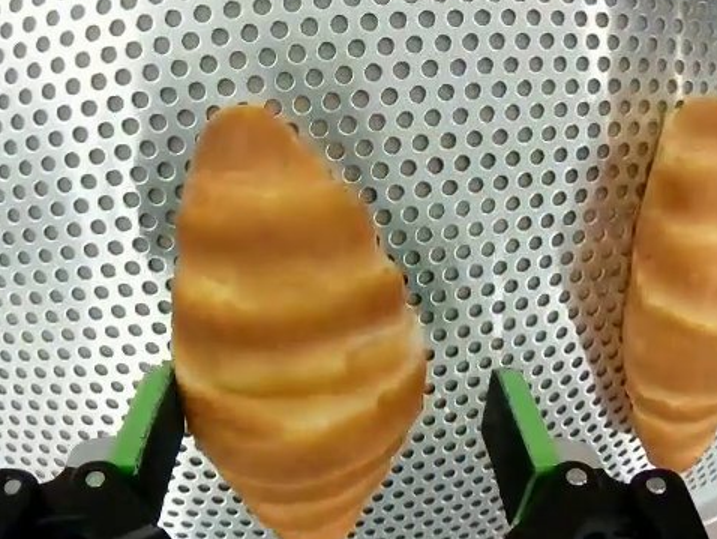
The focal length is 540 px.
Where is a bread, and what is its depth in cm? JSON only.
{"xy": [299, 352], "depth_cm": 12.0}
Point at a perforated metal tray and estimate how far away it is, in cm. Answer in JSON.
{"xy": [479, 32], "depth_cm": 14.3}
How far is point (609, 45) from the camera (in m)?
0.15
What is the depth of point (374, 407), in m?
0.13
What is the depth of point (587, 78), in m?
0.15
